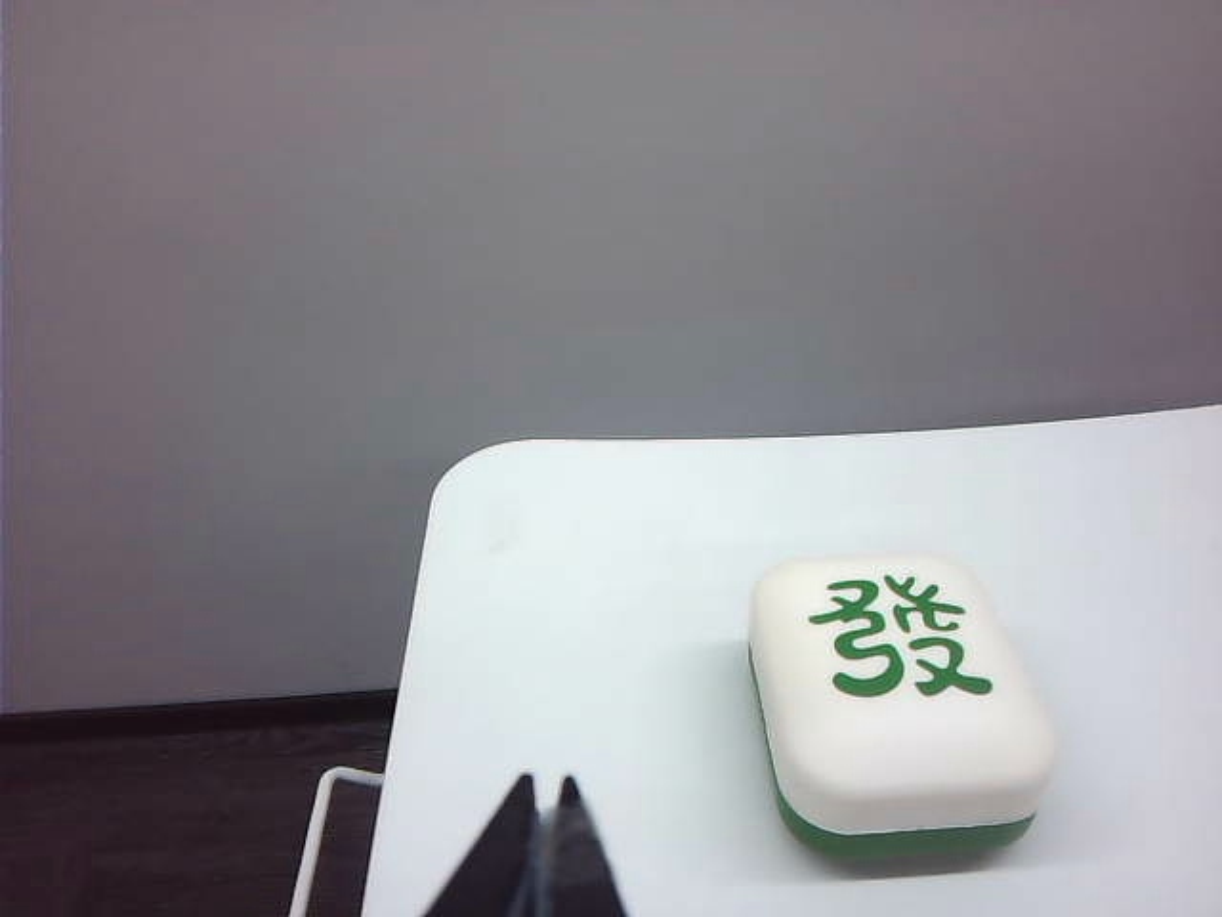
the foam mahjong distance to camera (centimeters) = 26
required jaw opening for the foam mahjong (centimeters) = 8
